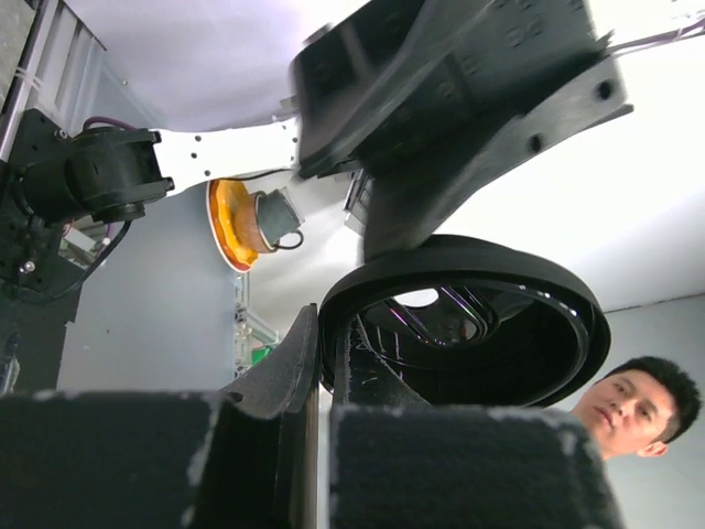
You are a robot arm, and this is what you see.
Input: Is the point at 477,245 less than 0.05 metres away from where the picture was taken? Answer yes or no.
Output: No.
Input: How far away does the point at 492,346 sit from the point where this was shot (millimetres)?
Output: 161
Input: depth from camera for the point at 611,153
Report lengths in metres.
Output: 0.883
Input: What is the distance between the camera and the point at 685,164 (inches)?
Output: 36.3
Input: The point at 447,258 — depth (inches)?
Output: 4.7
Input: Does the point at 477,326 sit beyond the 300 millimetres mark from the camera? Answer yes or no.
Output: No.
